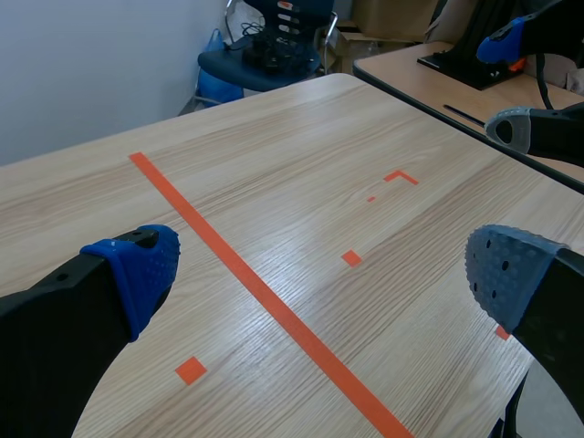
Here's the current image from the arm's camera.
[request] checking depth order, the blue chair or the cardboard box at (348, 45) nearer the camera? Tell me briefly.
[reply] The blue chair, by the look of it.
